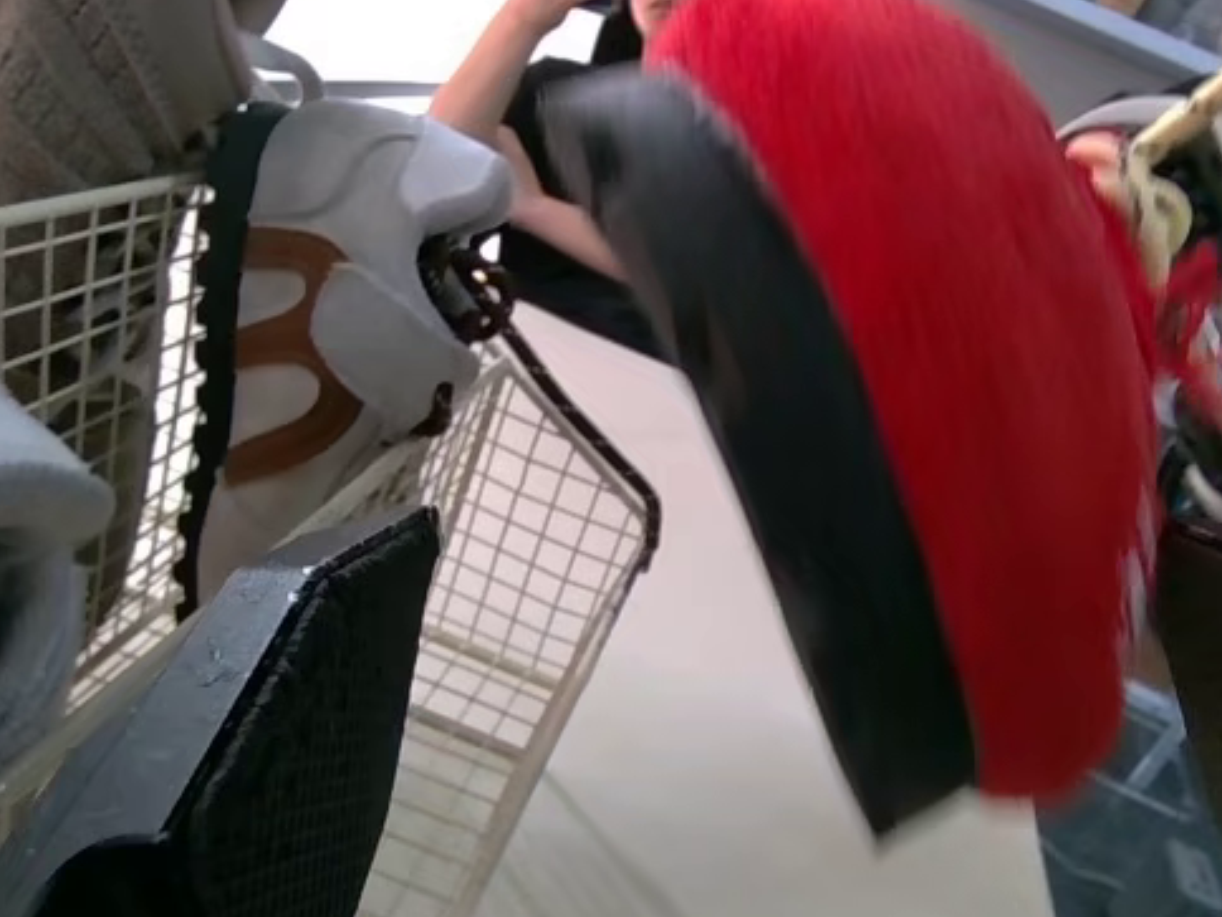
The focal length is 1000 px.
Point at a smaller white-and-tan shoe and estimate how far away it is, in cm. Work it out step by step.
Location: (339, 286)
Endpoints: (199, 348), (476, 376)
Size in pixels = √((476 − 199)² + (376 − 348)²) = 278 px
Physical size ≈ 6.5 cm
Distance from the camera = focal length × physical size / size in pixels = 1000 × 6.5 / 278 = 23.4 cm
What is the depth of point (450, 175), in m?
0.23
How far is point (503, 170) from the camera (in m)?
0.24
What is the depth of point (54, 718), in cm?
14.4
